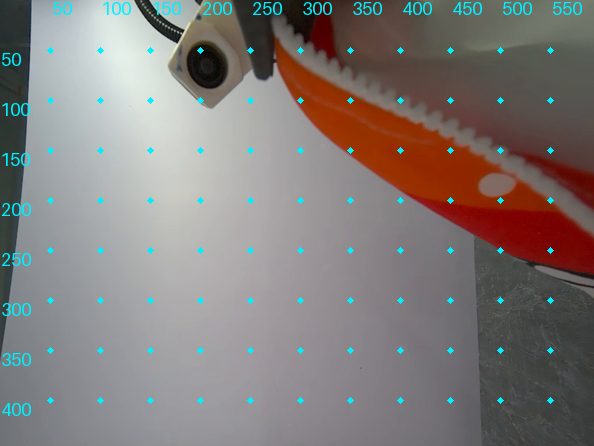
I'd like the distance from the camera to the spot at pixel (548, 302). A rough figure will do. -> Approx. 374 mm.
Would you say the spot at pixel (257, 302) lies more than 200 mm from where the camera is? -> Yes.
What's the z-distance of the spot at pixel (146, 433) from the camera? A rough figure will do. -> Approx. 552 mm.
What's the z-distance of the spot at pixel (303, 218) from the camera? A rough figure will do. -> Approx. 599 mm.
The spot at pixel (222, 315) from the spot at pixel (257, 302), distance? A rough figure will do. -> Approx. 74 mm.
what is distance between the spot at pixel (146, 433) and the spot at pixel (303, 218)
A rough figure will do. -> Approx. 499 mm.
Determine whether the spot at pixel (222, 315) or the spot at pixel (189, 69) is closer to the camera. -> The spot at pixel (189, 69).
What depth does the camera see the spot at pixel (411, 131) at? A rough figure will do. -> Approx. 73 mm.
